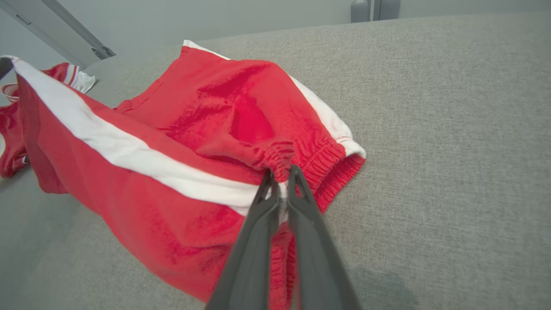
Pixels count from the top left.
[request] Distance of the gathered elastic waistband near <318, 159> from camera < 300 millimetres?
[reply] Yes
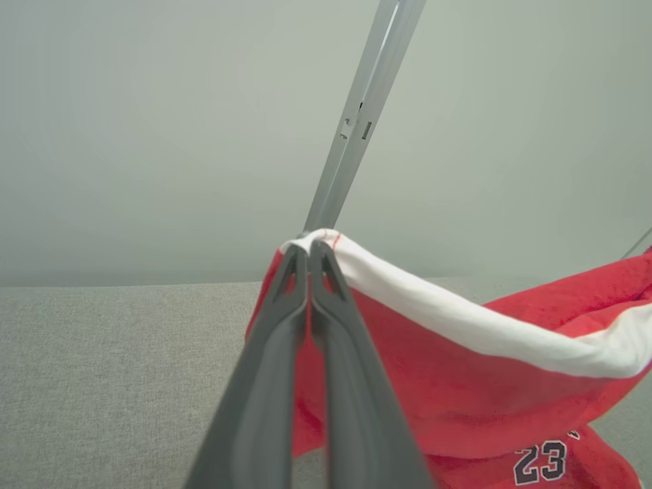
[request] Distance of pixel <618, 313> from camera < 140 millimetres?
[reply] No
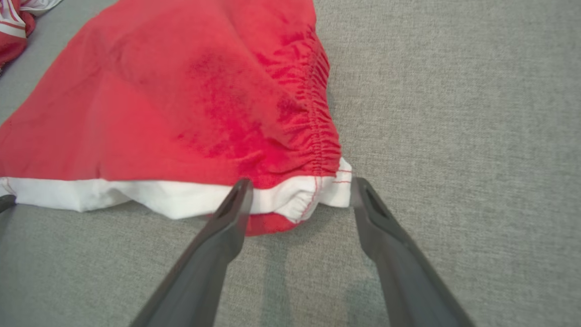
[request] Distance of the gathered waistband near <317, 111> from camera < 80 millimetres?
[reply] No
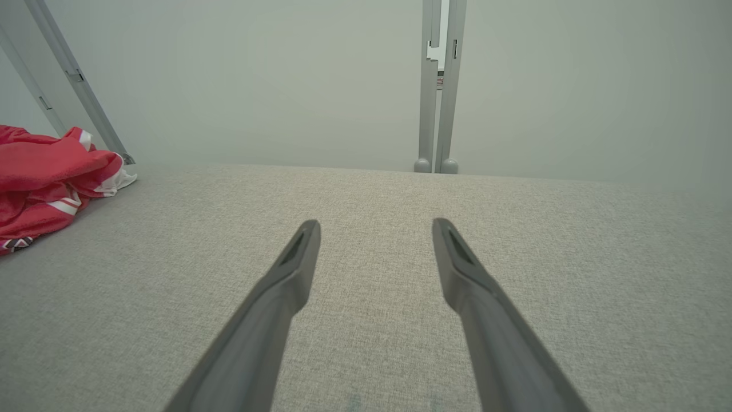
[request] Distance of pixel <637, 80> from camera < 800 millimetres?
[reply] Yes
